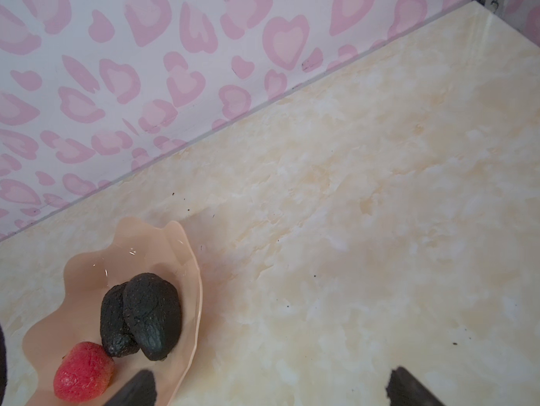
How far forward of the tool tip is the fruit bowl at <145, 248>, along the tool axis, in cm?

24.7 cm

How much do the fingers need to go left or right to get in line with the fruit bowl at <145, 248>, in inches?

6.4 in to the left

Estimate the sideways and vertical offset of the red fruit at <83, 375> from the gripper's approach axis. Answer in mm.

193 mm to the left / 161 mm down

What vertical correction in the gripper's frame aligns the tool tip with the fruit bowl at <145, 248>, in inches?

3.5 in down

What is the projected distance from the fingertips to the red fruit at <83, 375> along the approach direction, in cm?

12.4 cm

